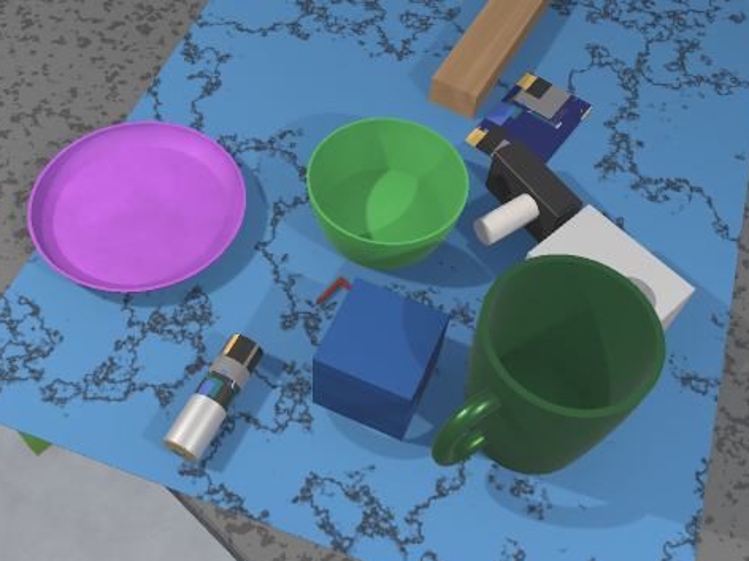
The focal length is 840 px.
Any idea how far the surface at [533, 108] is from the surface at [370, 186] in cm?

Approximately 13.9 cm

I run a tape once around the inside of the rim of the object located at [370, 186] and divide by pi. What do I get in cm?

Approximately 9.3 cm

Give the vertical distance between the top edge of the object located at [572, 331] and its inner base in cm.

Approximately 9.3 cm

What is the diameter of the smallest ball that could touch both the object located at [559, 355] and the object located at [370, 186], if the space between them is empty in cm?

Approximately 6.5 cm

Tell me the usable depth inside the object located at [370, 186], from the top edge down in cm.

Approximately 3.8 cm

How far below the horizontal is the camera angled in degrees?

Approximately 58°

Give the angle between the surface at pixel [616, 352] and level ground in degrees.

Approximately 86°

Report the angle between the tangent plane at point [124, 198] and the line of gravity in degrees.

Approximately 90°

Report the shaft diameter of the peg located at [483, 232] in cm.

Approximately 1.7 cm

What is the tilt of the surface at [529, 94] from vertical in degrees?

Approximately 90°

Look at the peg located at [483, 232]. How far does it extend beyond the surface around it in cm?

Approximately 3.7 cm

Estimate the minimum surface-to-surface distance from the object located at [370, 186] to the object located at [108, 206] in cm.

Approximately 4.1 cm

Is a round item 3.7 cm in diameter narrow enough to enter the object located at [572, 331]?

Yes

